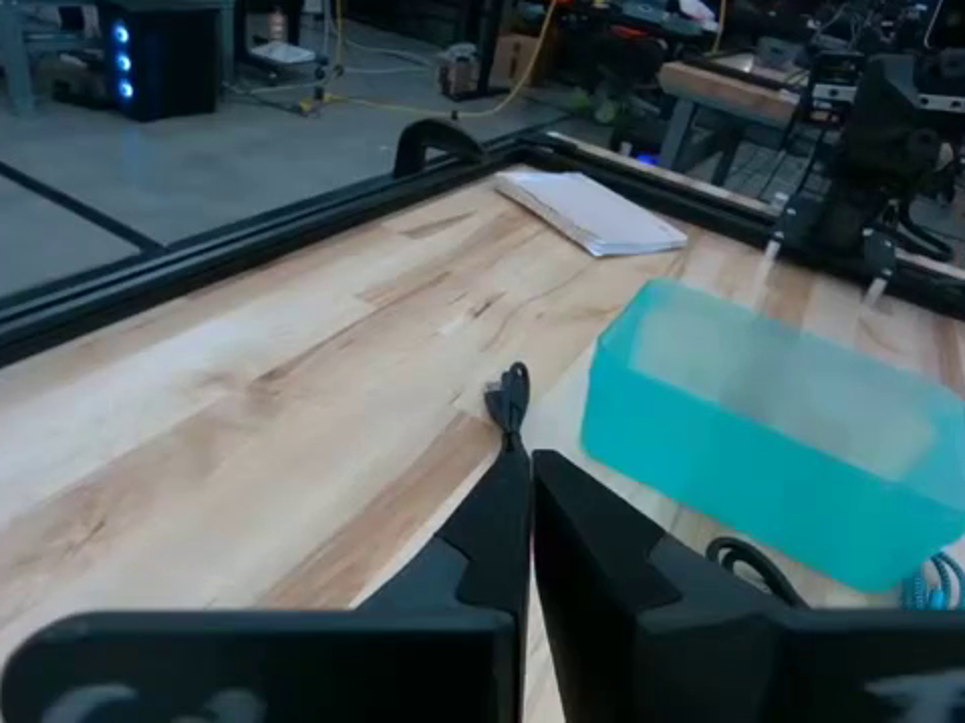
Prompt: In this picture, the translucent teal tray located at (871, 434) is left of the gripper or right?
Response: right

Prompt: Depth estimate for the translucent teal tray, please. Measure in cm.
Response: about 39.2 cm

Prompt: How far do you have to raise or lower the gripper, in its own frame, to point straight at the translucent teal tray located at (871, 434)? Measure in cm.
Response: down: 11.6 cm

